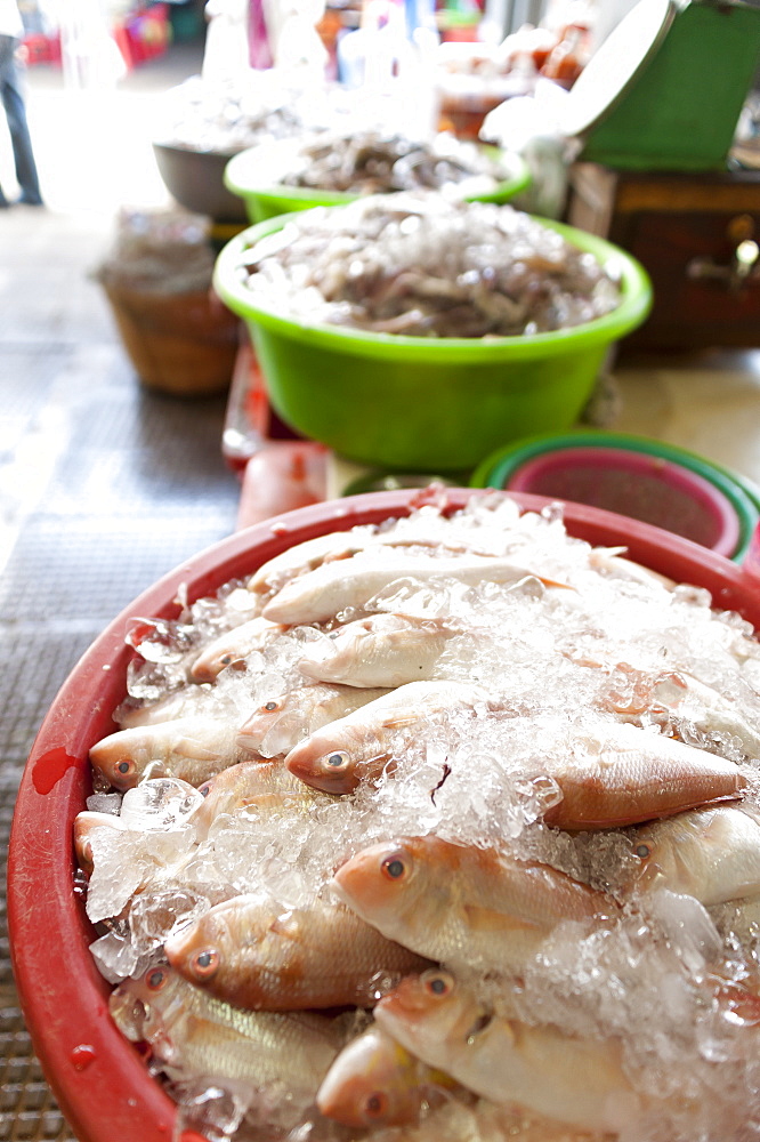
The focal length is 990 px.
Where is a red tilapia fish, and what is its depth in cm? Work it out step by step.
Pixel: (465, 900)
Opposite edges: (332, 882), (613, 916)
Span in pixels = √((613 − 332)² + (916 − 882)²) = 283 px
Real span ≈ 15.6 cm
Distance from the camera = focal length × real span / span in pixels = 990 × 15.6 / 283 = 54.6 cm
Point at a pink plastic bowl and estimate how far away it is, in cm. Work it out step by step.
Pixel: (635, 491)
Opposite edges: (527, 461), (737, 521)
Span in pixels = √((737 − 527)² + (521 − 461)²) = 218 px
Real span ≈ 22.0 cm
Distance from the camera = focal length × real span / span in pixels = 990 × 22.0 / 218 = 99.9 cm
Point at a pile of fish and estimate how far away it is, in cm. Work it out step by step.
Pixel: (426, 268)
Opposite edges: (244, 258), (617, 286)
Span in pixels = √((617 − 244)² + (286 − 258)²) = 374 px
Real span ≈ 41.4 cm
Distance from the camera = focal length × real span / span in pixels = 990 × 41.4 / 374 = 109.6 cm
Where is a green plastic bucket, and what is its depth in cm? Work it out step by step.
Pixel: (429, 371)
Opposite edges: (265, 375), (597, 371)
Span in pixels = √((597 − 265)² + (375 − 371)²) = 332 px
Real span ≈ 33.7 cm
Distance from the camera = focal length × real span / span in pixels = 990 × 33.7 / 332 = 100.5 cm
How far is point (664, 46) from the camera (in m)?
1.070
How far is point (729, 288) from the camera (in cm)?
123.8
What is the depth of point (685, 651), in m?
0.690
